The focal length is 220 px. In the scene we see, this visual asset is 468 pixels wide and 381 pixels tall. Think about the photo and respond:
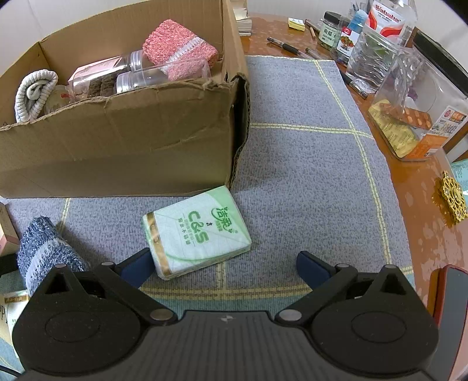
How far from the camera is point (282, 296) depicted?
13.8 centimetres

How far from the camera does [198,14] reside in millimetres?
190

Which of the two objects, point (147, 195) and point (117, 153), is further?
point (147, 195)

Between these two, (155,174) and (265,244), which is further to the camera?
(265,244)

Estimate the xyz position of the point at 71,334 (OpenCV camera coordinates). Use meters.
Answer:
(-0.040, 0.034, 0.037)

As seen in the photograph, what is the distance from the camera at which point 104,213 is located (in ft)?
0.53

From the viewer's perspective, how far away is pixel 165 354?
0.126 feet

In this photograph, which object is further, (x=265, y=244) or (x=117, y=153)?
(x=265, y=244)

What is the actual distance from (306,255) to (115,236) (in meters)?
0.14

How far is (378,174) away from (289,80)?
0.16 meters

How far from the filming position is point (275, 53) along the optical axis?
11.37 inches

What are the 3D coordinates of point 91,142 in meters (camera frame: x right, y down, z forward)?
(-0.070, -0.031, 0.094)

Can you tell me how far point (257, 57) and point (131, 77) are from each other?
0.645 feet

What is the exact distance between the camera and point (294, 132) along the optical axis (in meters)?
0.20

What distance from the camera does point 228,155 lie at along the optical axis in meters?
0.12

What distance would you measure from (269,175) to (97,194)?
148 millimetres

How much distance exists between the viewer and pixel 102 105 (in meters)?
0.08

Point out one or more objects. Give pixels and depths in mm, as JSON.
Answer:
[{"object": "pink knitted roll", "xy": [179, 48], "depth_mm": 203}, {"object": "grey-blue checked cloth", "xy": [306, 163], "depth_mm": 187}]
